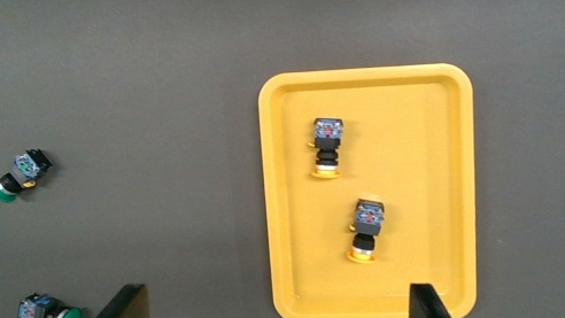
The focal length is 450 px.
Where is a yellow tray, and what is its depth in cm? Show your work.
Pixel: (407, 157)
Edges: (265, 201), (474, 190)
Apparent size = √((474 - 265)² + (201 - 190)²) = 209 px
True size ≈ 26.6 cm
Depth = focal length · true size / apparent size = 450 · 26.6 / 209 = 57.3 cm
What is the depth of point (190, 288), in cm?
63.7
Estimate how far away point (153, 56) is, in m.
0.605
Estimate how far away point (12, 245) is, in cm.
65.6
